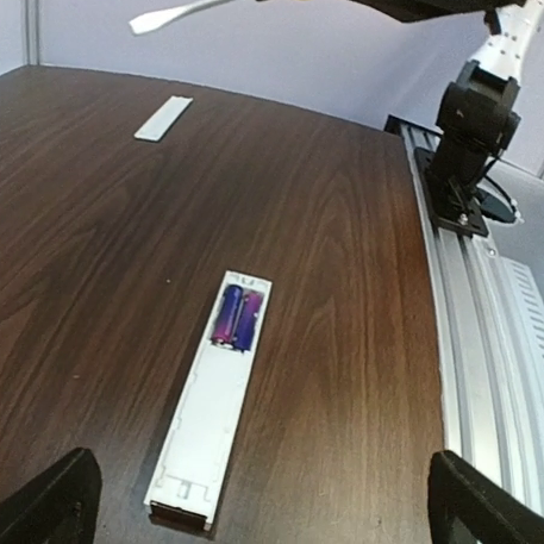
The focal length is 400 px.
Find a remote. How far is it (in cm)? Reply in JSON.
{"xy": [207, 431], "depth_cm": 17.0}
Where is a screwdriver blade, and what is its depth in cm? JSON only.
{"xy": [188, 8], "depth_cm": 11.4}
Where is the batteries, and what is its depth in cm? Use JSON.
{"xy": [237, 318], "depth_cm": 22.4}
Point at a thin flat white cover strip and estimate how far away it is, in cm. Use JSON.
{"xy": [163, 118], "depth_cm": 46.8}
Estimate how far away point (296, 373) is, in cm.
23.0
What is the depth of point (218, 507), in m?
0.17
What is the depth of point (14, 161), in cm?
35.4
